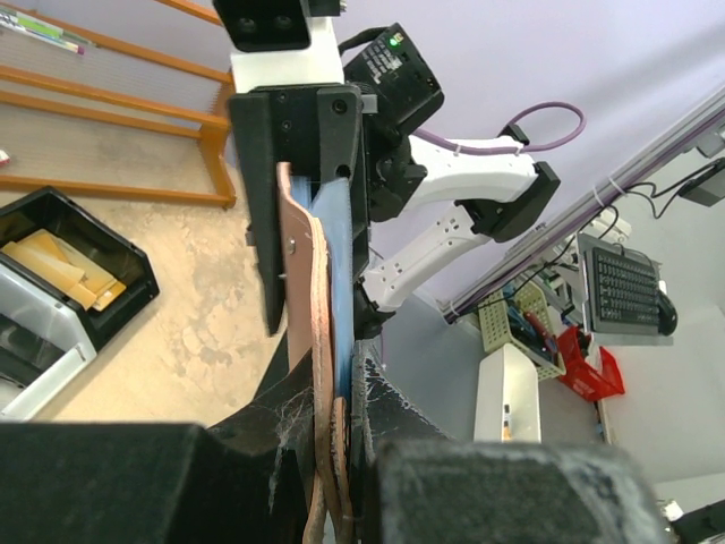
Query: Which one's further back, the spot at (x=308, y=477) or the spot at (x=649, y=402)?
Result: The spot at (x=649, y=402) sits farther back.
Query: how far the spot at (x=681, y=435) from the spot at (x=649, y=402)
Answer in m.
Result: About 0.289 meters, straight-line.
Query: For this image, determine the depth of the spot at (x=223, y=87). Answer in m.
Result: Around 0.788 meters.
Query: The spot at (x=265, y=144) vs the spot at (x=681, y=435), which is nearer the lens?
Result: That would be the spot at (x=265, y=144).
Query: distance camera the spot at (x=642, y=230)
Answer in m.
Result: About 2.443 meters.
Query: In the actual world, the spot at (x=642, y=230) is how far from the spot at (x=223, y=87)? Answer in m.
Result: roughly 2.445 meters
